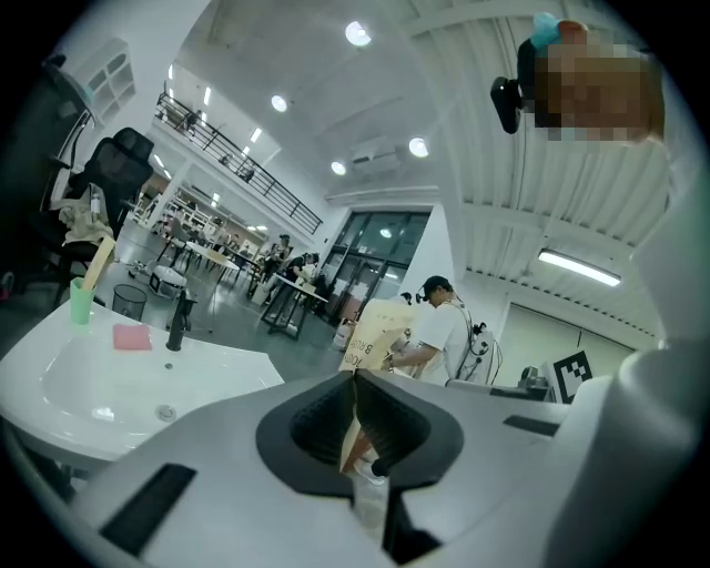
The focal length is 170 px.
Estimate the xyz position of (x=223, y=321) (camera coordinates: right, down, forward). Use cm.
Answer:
(-154.7, 41.8, 166.1)

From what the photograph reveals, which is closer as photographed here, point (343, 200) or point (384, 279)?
point (384, 279)

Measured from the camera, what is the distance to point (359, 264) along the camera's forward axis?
18.153 feet

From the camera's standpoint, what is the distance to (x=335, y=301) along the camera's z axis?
5525 millimetres

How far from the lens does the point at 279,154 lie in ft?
17.059

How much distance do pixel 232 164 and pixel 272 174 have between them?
1.541 metres

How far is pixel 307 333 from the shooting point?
3.149 m

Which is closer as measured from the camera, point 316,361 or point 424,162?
point 316,361

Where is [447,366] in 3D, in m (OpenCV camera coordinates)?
(0.560, 0.489, 0.881)

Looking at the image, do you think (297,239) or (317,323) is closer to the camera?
(317,323)

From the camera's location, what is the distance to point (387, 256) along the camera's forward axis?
4.972 metres

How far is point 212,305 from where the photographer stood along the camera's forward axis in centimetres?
184.8

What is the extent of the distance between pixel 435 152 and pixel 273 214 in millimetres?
5853

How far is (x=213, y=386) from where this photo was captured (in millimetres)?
324

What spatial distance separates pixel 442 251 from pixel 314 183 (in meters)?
6.018

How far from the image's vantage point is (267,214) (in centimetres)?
541.3

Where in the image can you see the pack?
(377, 331)

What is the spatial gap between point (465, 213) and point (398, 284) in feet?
9.481
